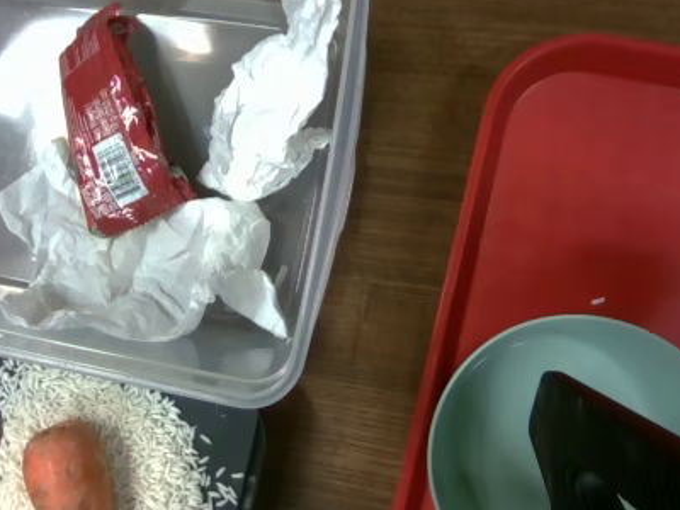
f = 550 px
gripper tip distance to the white napkin at [259, 147] (centimetres) ... 17.1
camera depth of the red wrapper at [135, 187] (centimetres) ... 26.3
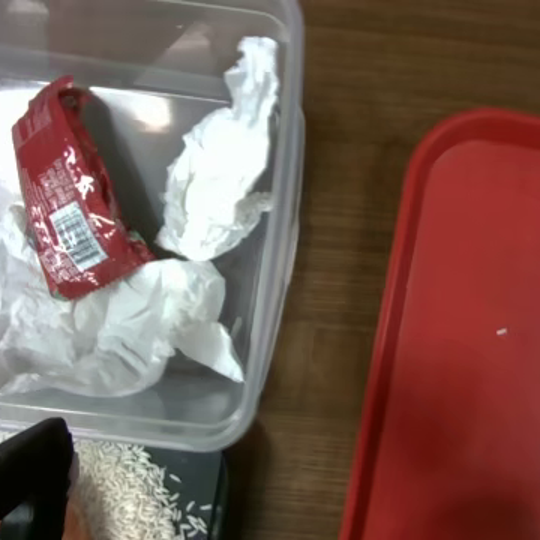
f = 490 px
gripper tip distance to the red wrapper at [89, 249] (centimetres) ... 19.3
